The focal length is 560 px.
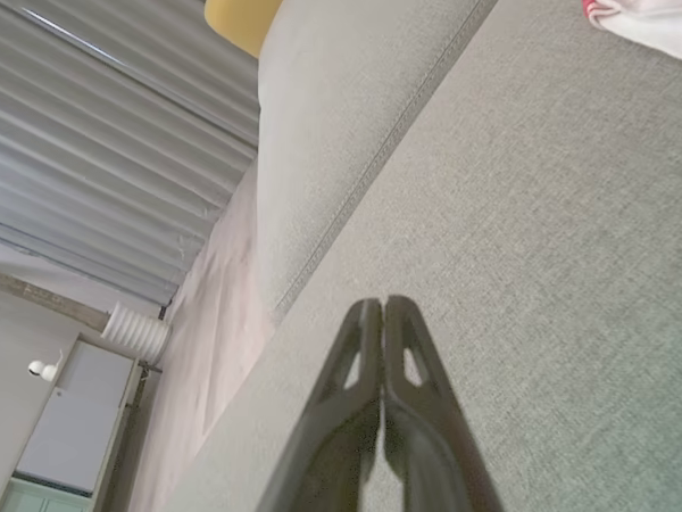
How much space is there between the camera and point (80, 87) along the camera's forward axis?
138.63 inches

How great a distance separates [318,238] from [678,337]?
503 mm

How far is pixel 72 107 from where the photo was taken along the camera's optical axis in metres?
3.566

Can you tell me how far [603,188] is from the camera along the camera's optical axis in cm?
19.1

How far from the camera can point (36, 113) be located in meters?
3.563

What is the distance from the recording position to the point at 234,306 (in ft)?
7.734

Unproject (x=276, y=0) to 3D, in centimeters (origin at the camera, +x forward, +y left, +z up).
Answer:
(260.7, 28.9, 116.1)

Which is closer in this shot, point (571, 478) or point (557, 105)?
point (571, 478)

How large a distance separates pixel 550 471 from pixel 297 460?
119 mm

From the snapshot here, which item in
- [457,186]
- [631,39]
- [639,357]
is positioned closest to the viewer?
[639,357]

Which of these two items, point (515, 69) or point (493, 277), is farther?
point (515, 69)

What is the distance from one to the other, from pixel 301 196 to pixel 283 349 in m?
0.301

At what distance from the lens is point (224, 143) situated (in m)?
3.762

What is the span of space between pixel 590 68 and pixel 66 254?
167.62 inches

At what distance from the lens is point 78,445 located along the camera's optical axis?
2.519 m

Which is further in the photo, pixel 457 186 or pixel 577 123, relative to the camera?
pixel 457 186

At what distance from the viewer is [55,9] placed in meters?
3.316

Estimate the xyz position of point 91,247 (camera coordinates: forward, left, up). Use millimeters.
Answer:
(3990, 1715, 55)

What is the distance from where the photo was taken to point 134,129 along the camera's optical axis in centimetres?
367.1

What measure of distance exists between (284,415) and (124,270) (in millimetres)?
4053

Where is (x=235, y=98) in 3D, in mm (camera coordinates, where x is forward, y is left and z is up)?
(3640, 661, 996)

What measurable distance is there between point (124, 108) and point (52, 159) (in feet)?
1.905

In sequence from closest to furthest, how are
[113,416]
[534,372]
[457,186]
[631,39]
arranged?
[534,372] → [631,39] → [457,186] → [113,416]
